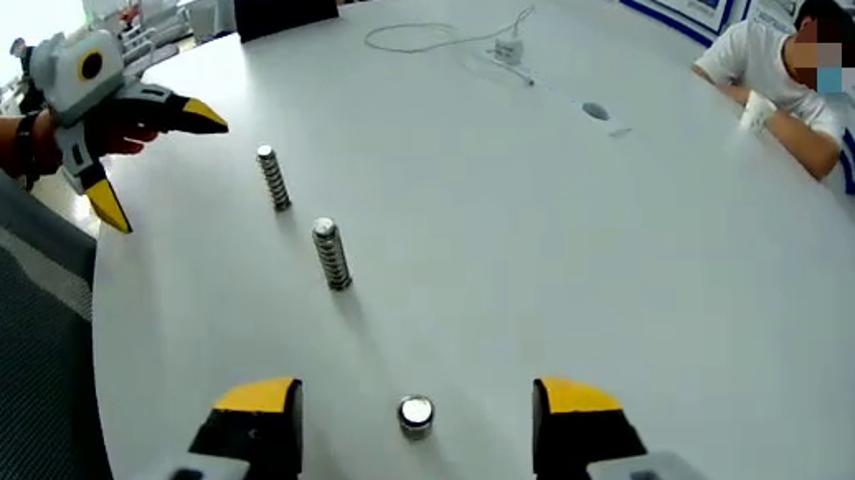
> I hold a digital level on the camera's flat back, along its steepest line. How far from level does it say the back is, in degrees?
39
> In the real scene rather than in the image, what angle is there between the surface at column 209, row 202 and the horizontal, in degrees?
0
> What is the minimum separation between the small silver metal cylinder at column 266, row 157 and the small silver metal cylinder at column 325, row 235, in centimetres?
8
